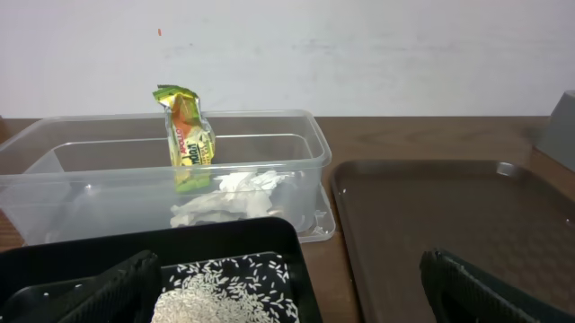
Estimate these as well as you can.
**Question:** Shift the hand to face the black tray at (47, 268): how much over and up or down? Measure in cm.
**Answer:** Move 22.2 centimeters to the left and 13.3 centimeters down.

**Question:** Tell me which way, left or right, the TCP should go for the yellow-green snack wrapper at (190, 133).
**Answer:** That's left.

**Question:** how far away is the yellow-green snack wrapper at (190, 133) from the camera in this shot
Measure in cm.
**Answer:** 36.6 centimeters, roughly.

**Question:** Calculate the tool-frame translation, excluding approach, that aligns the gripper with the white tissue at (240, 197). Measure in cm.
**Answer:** Aligning the claw with the white tissue at (240, 197) in the tool frame takes 4.8 centimeters to the left and 8.5 centimeters down.

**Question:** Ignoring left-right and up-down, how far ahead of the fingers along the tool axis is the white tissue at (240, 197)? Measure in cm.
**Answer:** About 16.9 centimeters.

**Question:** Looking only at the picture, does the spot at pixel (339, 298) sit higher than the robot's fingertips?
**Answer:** No.

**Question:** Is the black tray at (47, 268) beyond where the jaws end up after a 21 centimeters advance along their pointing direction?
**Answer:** No.

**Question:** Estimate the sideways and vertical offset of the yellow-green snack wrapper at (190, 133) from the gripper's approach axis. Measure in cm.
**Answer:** To center the yellow-green snack wrapper at (190, 133) on the tool axis, the gripper moves 12.4 centimeters to the left and 5.7 centimeters down.

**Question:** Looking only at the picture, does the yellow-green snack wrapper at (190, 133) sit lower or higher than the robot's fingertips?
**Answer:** The yellow-green snack wrapper at (190, 133) is higher in the picture.

